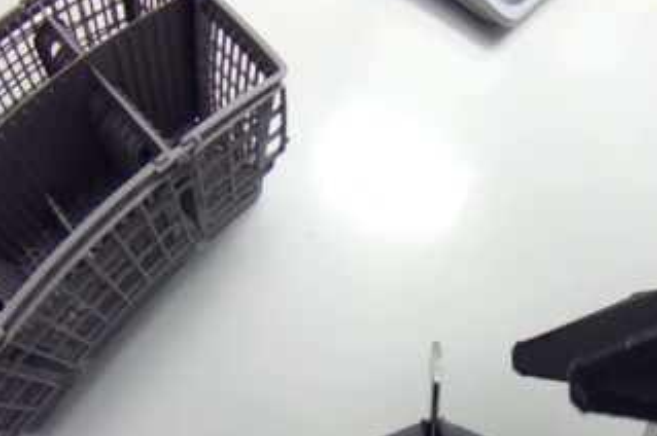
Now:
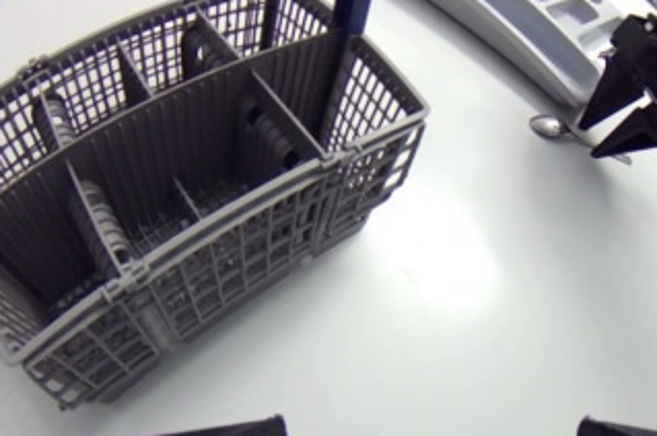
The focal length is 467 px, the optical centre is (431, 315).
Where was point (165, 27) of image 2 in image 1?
[13, 37]
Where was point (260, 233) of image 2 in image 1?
[114, 254]
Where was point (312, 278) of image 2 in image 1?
[211, 263]
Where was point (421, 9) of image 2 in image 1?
out of view
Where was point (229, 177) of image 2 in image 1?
[106, 175]
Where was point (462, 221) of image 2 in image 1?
[373, 169]
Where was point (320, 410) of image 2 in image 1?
[235, 405]
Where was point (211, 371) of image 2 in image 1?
[122, 381]
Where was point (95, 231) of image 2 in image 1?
out of view
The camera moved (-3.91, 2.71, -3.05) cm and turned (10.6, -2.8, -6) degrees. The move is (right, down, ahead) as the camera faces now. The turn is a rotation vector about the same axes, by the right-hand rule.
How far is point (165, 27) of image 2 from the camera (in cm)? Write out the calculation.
Same point in image 1: (13, 37)
Lens distortion: too large to triangulate
Depth by eye: about 19.1 cm
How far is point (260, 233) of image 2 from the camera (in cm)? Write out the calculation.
Same point in image 1: (114, 254)
Lens distortion: too large to triangulate
Depth by eye: about 18.7 cm
